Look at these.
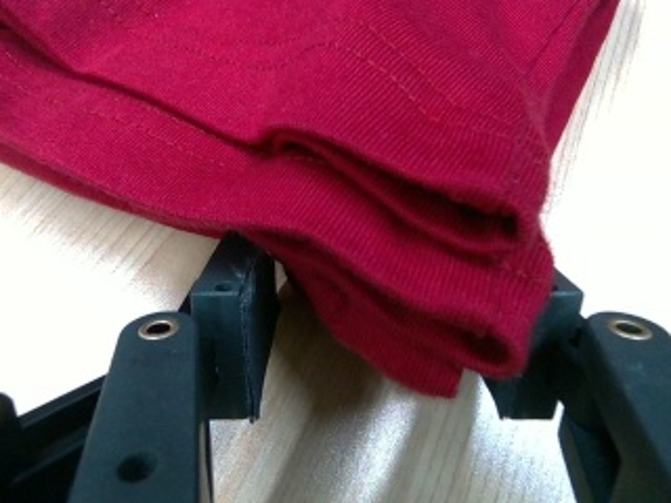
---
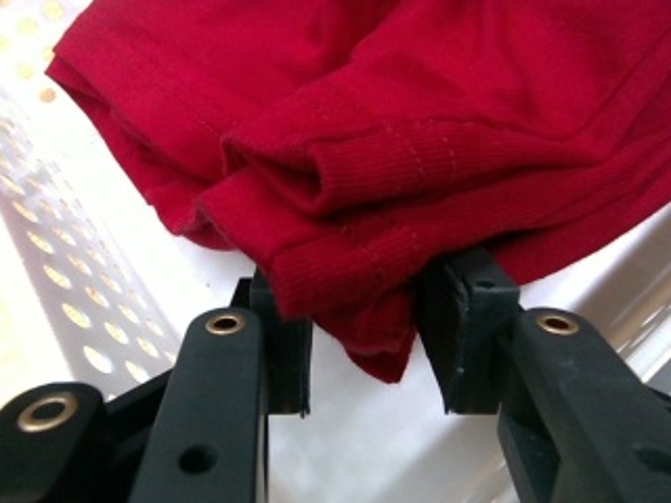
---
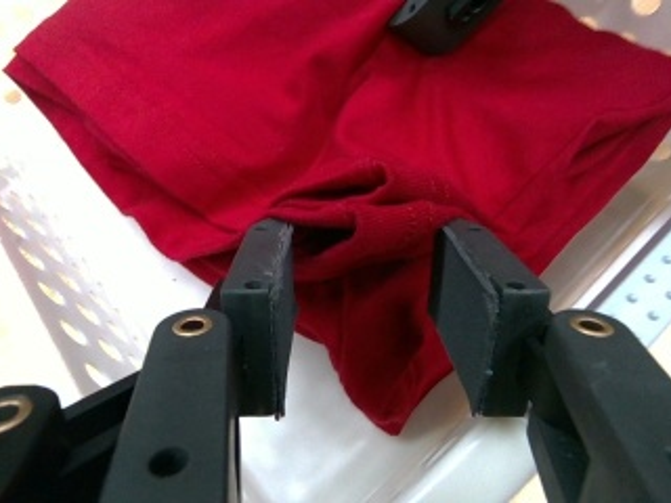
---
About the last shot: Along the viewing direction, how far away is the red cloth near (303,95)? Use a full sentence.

The camera is separated from the red cloth near (303,95) by 6.6 in.

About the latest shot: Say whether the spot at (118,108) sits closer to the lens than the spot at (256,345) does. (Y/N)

N

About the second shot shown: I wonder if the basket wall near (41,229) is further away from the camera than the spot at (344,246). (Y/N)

Y

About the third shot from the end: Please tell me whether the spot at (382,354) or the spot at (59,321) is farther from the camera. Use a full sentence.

Of the spot at (382,354) and the spot at (59,321), the one sitting further away is the spot at (59,321).

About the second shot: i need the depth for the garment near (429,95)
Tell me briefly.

The depth at the garment near (429,95) is 3.5 in.

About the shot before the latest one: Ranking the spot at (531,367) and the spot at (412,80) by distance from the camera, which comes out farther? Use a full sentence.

Depth comparison of the spot at (531,367) and the spot at (412,80): the farther is the spot at (412,80).

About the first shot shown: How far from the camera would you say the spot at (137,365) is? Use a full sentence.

The spot at (137,365) lies at roughly 2.4 in from the camera.

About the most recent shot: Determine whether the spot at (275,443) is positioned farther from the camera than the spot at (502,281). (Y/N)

Y

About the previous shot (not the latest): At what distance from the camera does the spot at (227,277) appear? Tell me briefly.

The depth of the spot at (227,277) is 7.2 in.

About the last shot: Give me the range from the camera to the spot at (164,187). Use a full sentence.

Relative to the camera, the spot at (164,187) sits at a depth of 6.4 in.

